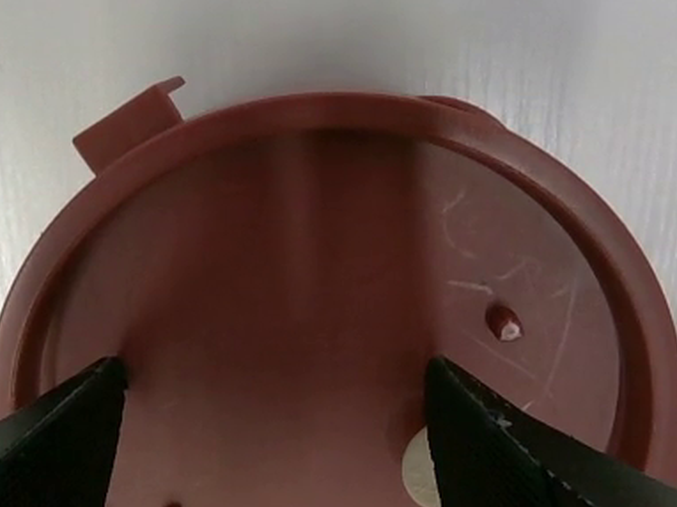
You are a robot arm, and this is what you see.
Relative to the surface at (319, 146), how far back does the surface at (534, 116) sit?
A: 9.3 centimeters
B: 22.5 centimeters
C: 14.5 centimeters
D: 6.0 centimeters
A
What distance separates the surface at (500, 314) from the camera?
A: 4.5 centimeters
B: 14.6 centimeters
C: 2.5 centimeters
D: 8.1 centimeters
B
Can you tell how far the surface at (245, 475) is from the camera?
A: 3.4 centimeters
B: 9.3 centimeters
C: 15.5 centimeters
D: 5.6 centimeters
C
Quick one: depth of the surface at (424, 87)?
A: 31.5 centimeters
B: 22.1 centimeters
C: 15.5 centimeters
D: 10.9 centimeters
B
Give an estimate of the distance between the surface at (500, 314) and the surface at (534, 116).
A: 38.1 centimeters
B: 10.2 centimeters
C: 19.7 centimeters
B
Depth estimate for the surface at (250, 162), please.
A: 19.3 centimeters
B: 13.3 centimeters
B
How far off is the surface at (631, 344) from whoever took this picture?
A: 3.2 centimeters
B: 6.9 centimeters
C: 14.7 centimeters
C
